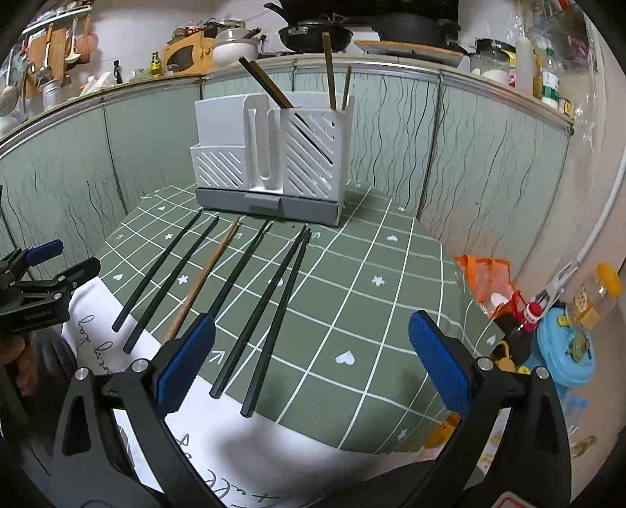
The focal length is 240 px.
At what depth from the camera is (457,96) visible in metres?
0.45

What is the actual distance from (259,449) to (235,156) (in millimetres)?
339

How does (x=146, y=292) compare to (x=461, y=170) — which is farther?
(x=461, y=170)

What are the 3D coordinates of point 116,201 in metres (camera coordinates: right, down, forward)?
(-0.677, -0.170, 0.626)

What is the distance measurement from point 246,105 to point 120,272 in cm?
27.9

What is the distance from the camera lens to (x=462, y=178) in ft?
1.84

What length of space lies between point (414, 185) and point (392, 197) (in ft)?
0.27

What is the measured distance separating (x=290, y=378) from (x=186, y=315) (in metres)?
0.12

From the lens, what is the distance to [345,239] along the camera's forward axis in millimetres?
320

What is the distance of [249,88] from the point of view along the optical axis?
27.51 inches

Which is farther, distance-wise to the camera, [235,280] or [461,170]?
[461,170]

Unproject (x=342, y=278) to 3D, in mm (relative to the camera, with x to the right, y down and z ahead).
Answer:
(35, 31, 257)

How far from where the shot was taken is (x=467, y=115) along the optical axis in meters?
0.46

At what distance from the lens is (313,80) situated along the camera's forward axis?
1.981 ft

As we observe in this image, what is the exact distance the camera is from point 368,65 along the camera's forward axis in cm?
51.3

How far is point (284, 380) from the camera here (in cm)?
16.6

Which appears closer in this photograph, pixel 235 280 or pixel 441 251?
pixel 235 280
